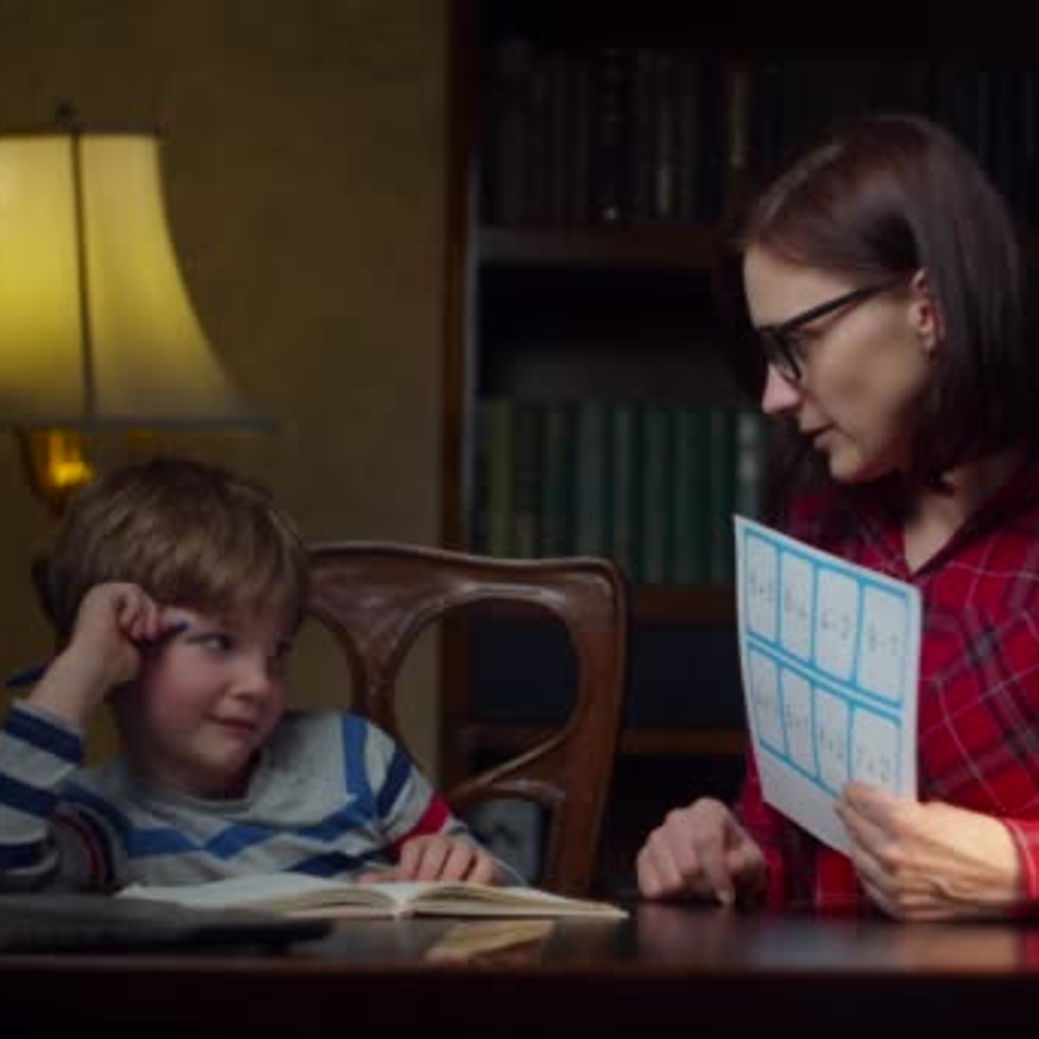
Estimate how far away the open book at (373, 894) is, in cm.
269.3
